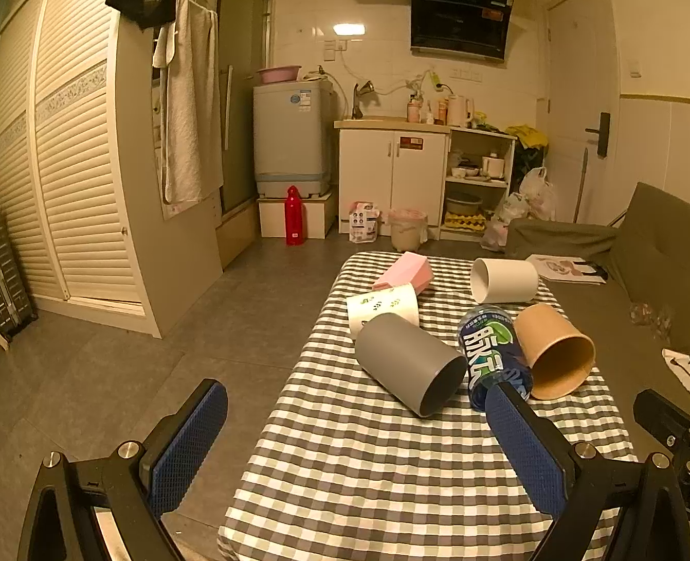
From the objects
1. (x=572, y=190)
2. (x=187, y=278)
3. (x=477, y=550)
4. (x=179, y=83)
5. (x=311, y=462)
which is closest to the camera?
(x=477, y=550)

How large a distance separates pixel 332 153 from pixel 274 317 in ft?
4.207

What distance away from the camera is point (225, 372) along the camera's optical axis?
102.3 cm

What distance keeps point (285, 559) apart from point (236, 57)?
2.185m

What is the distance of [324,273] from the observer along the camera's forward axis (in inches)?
67.03

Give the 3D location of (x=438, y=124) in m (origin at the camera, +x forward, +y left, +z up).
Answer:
(1.928, -0.636, 1.084)

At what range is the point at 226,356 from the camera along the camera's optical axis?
3.610 ft

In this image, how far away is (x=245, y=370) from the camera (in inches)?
40.95

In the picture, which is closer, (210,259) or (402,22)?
(210,259)

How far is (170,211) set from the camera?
1171 millimetres

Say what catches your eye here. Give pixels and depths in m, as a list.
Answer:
- red bottle (293,215): 1.995 m
- pink cup (403,273): 0.446 m
- patterned white cup (382,309): 0.356 m
- blue plastic bottle (493,355): 0.267 m
- washing machine (290,136): 1.860 m
- grey cup (409,361): 0.268 m

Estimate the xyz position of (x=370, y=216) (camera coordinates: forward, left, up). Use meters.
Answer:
(2.033, -0.167, 0.414)

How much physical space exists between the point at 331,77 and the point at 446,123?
953mm

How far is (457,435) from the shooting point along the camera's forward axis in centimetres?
25.7

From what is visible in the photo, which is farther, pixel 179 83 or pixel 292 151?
pixel 292 151

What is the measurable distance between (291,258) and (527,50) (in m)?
2.436

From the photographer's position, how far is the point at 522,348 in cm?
29.6

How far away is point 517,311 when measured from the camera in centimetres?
44.7
